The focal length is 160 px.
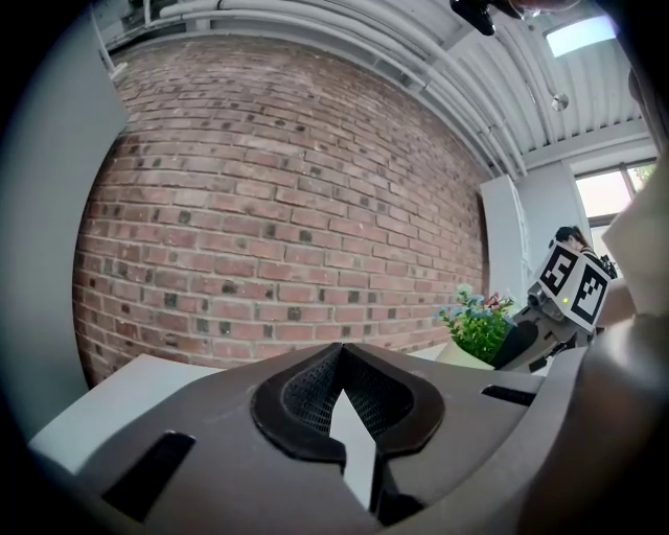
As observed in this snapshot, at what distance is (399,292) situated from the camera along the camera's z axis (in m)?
0.600

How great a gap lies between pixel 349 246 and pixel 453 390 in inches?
19.38

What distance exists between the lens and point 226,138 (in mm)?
363

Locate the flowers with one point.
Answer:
(479, 326)

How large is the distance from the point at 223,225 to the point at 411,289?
2.309 feet

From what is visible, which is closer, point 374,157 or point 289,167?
point 289,167

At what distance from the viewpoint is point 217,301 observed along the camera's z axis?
358 millimetres

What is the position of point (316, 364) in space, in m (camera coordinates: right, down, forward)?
(-0.011, 0.049, 0.071)

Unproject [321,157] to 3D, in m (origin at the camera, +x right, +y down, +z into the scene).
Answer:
(-0.060, -0.388, 0.492)

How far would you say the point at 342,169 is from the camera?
0.522 metres

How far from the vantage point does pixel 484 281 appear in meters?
0.978

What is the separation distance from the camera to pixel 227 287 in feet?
1.217

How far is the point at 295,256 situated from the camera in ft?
1.472

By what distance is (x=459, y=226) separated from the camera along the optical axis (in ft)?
2.723

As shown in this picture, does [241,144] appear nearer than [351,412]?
No

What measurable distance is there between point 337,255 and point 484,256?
49.92 inches

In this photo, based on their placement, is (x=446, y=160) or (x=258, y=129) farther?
(x=446, y=160)

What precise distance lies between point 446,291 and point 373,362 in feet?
2.854
